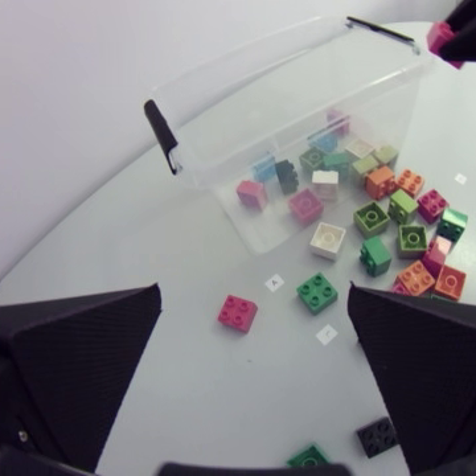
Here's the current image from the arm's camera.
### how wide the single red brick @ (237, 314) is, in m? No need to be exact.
Probably around 0.04 metres.

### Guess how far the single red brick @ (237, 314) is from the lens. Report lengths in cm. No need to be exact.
It's 30 centimetres away.

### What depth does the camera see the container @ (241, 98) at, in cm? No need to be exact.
Its depth is about 37 centimetres.

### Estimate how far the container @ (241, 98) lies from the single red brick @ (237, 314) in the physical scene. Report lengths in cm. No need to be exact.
My estimate is 26 centimetres.

